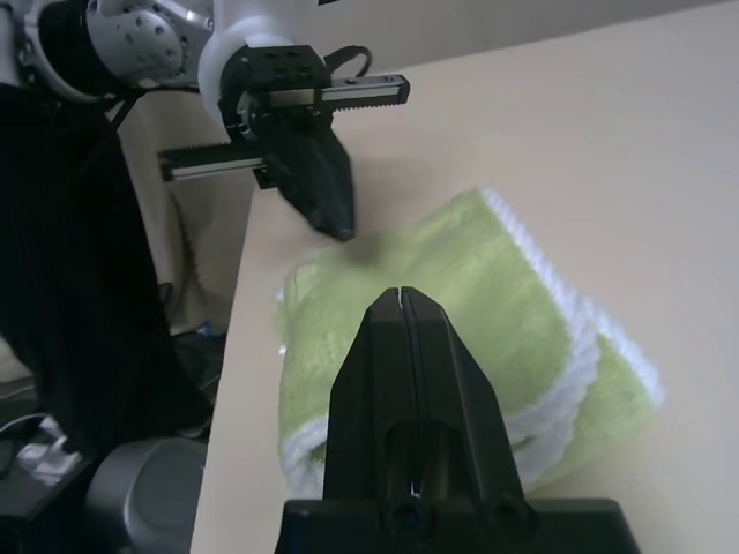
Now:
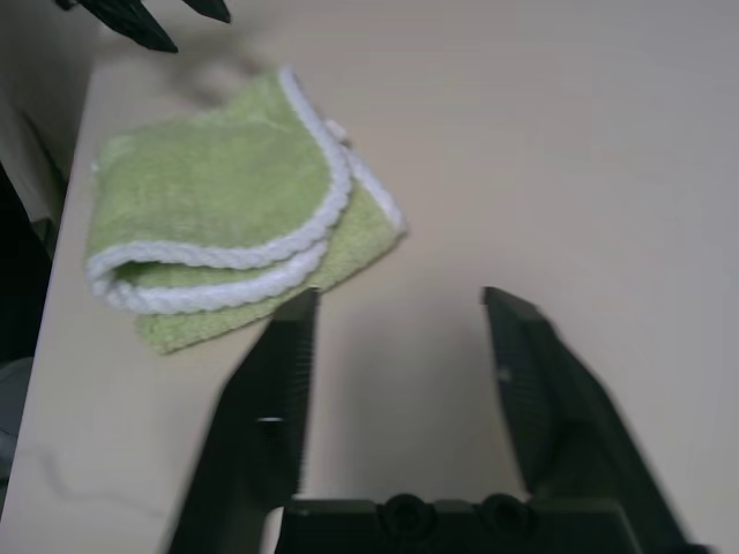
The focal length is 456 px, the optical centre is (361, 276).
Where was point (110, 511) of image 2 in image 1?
out of view
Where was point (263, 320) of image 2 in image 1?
hidden
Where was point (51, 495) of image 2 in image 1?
out of view
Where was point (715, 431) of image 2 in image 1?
out of view
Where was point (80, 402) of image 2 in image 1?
out of view
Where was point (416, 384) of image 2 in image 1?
out of view
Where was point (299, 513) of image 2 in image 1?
on the gripper
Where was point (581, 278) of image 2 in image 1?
out of view
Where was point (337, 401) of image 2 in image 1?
out of view
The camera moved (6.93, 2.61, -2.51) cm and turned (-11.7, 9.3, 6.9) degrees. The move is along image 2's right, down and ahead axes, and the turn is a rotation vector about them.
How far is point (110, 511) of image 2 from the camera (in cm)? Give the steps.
Match in image 1: out of view, so can't triangulate
Depth ≈ 16.3 cm
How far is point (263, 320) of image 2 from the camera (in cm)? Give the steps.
Match in image 1: hidden, so can't triangulate
Depth ≈ 20.7 cm
